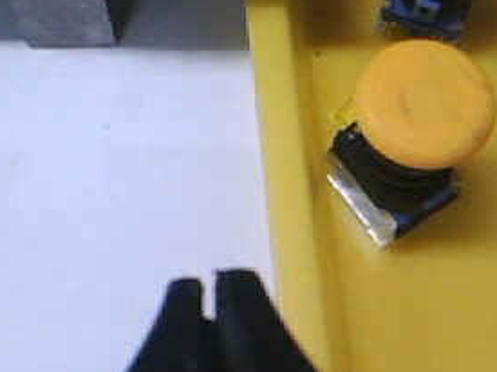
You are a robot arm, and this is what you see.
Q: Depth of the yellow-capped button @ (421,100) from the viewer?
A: Depth: 24 centimeters.
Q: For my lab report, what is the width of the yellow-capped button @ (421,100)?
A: 4 centimeters
